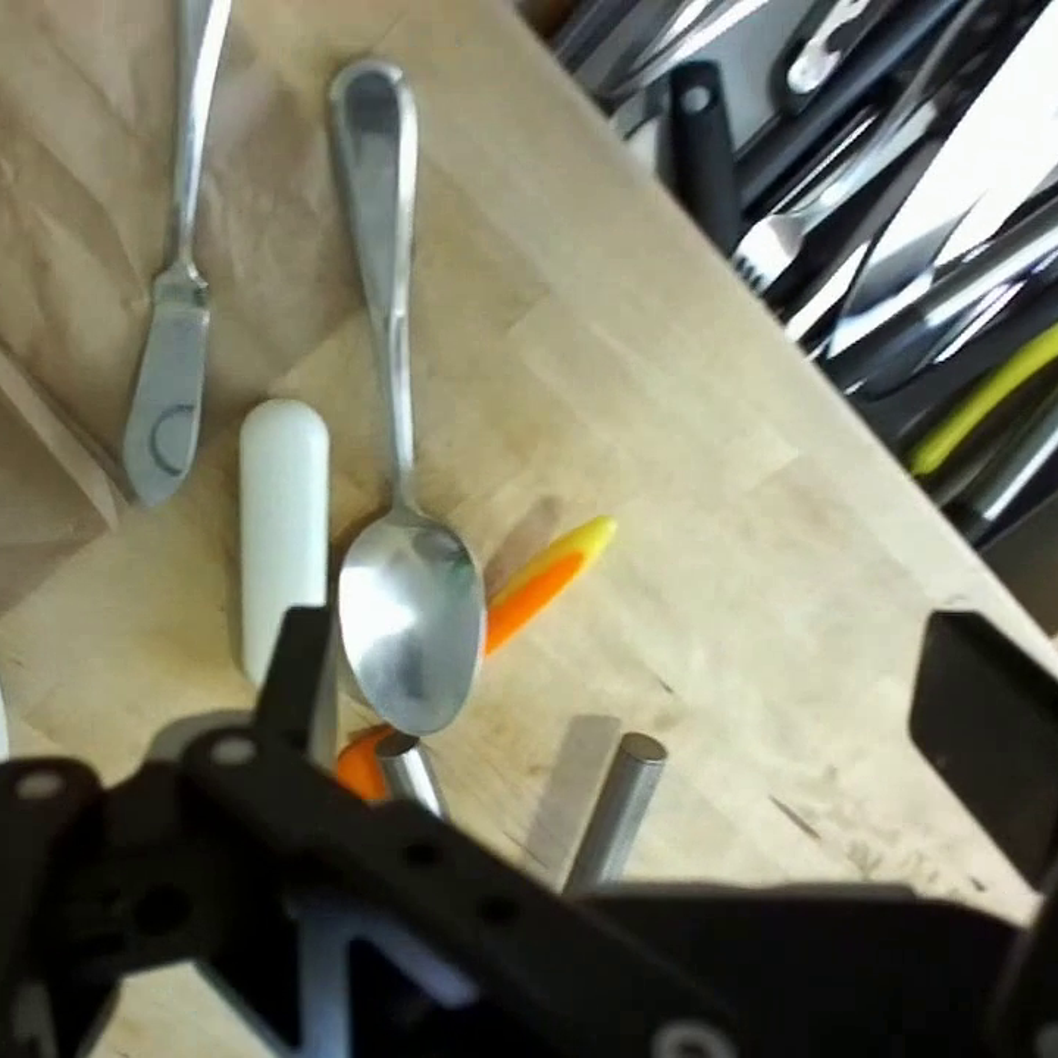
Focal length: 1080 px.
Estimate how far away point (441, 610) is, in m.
0.392
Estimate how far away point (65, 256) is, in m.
0.346
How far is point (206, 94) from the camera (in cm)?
32.4
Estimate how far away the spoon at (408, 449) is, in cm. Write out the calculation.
True size ≈ 23.0 cm
Edge pixels: (402, 70), (413, 734)
Apparent size = √((413 − 402)² + (734 − 70)²) = 664 px
Depth = focal length × true size ÷ apparent size = 1080 × 23.0 ÷ 664 = 37.4 cm
